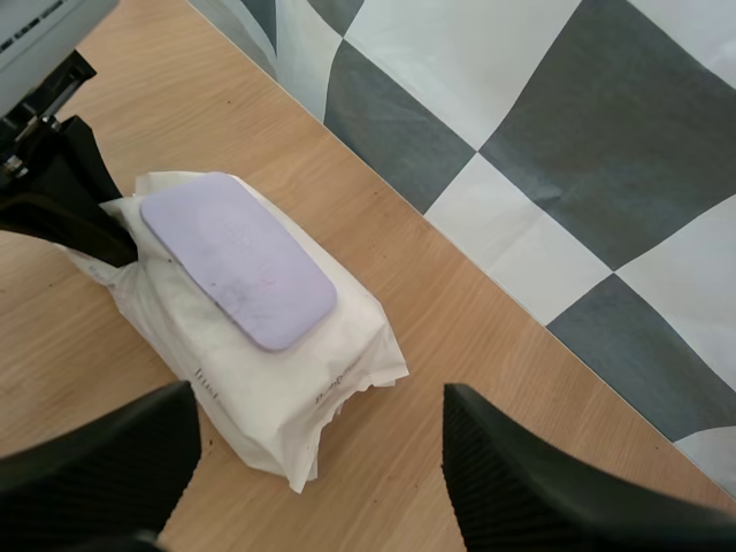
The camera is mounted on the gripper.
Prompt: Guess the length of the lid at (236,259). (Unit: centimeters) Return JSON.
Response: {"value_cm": 11.6}

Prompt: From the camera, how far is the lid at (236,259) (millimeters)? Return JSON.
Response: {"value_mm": 254}

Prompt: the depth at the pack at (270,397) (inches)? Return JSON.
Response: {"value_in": 9.3}

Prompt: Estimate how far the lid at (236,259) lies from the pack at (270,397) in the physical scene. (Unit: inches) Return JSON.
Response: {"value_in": 3.1}

